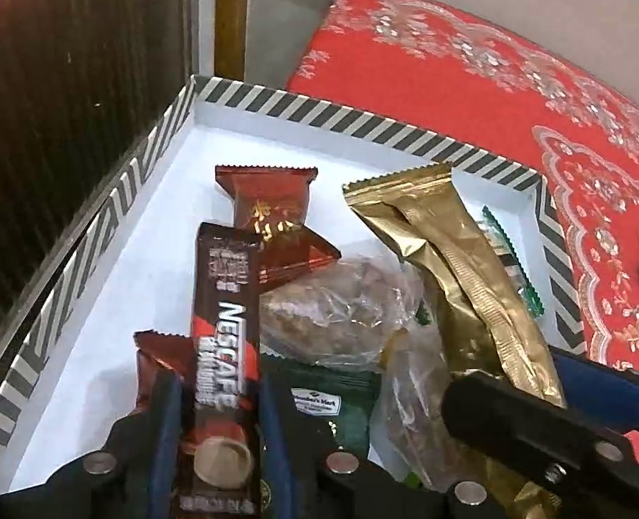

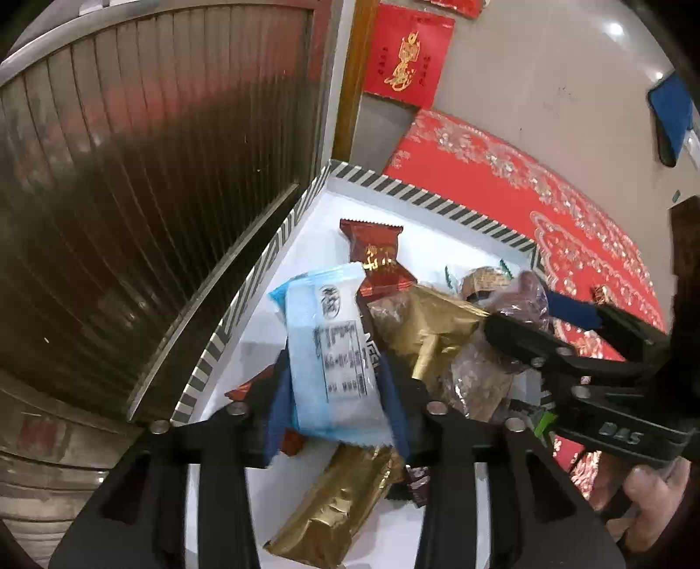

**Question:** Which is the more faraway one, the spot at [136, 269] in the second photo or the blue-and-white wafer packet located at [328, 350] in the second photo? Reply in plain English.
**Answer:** Of the spot at [136, 269] in the second photo and the blue-and-white wafer packet located at [328, 350] in the second photo, the more remote from the camera is the spot at [136, 269] in the second photo.

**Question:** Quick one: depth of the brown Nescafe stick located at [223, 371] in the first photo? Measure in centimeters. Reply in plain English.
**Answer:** The range from the camera to the brown Nescafe stick located at [223, 371] in the first photo is 11.8 centimeters.

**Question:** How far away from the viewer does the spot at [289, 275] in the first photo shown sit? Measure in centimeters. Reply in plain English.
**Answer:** Measured from the camera, the spot at [289, 275] in the first photo shown is 17.2 centimeters away.

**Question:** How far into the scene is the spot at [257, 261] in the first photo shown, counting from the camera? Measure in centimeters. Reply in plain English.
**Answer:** The distance from the camera to the spot at [257, 261] in the first photo shown is 14.3 centimeters.

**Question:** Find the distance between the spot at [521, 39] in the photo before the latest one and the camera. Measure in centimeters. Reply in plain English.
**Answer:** In camera coordinates, the spot at [521, 39] in the photo before the latest one has a depth of 56.4 centimeters.

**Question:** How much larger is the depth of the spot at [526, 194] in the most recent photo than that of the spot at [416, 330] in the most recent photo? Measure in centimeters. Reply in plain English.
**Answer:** The extra depth of the spot at [526, 194] in the most recent photo over the spot at [416, 330] in the most recent photo is 22.9 centimeters.

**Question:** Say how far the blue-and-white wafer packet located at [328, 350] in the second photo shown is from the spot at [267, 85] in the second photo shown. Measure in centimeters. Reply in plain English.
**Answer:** Between the blue-and-white wafer packet located at [328, 350] in the second photo shown and the spot at [267, 85] in the second photo shown, the distance is 40.6 centimeters.

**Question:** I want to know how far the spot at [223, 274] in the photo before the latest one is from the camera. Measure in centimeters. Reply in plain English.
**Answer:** The camera sees the spot at [223, 274] in the photo before the latest one at a depth of 13.7 centimeters.

